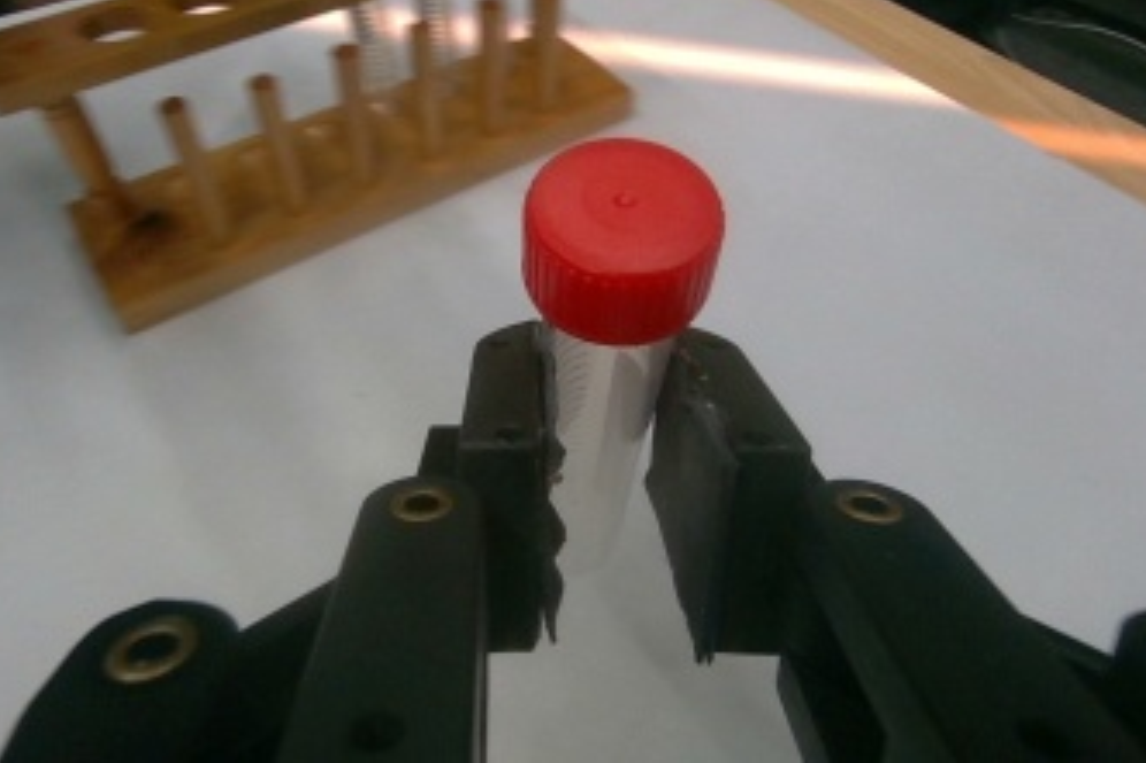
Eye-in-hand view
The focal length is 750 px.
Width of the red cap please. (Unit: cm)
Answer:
The width across the red cap works out to 1.7 centimeters.
